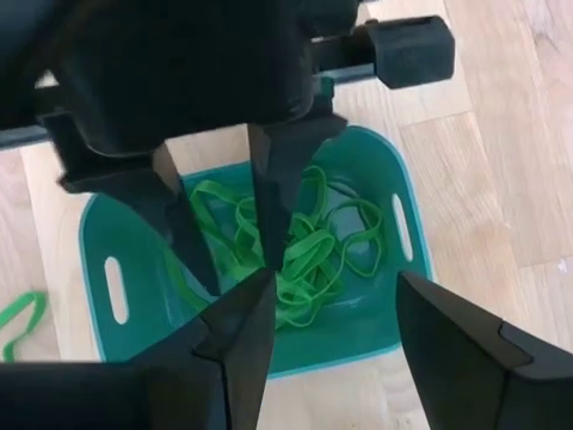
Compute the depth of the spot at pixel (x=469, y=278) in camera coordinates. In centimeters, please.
About 22.5 centimeters

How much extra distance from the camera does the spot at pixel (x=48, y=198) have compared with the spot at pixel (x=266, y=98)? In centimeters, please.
About 17.0 centimeters

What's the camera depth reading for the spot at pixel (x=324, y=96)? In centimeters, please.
About 13.5 centimeters

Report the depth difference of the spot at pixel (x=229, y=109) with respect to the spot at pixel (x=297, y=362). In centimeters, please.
About -9.8 centimeters

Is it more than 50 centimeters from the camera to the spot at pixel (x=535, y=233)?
No

